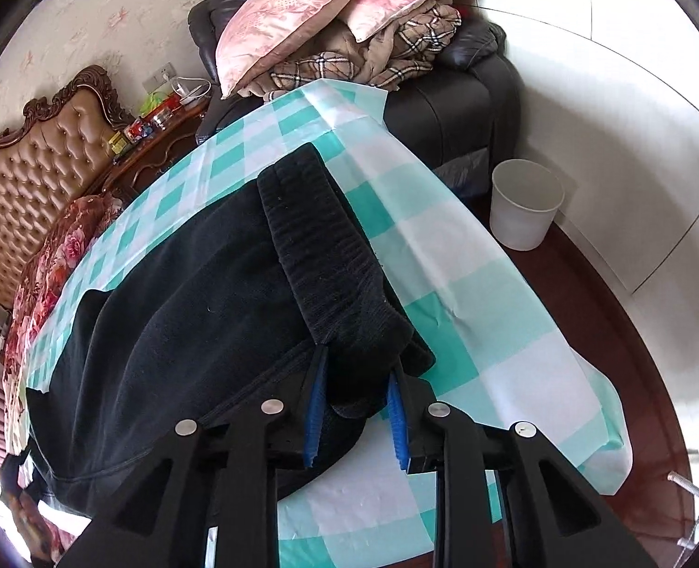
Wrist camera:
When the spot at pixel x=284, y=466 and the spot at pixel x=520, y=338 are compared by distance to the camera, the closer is the spot at pixel x=284, y=466.
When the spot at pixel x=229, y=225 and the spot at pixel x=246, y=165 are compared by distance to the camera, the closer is the spot at pixel x=229, y=225.
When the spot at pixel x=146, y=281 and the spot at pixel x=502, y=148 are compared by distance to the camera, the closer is the spot at pixel x=146, y=281.
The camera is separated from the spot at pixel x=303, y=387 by 9 cm.
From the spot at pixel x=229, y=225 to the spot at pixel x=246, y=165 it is 15 cm.
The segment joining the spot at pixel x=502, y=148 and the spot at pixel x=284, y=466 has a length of 91 cm.
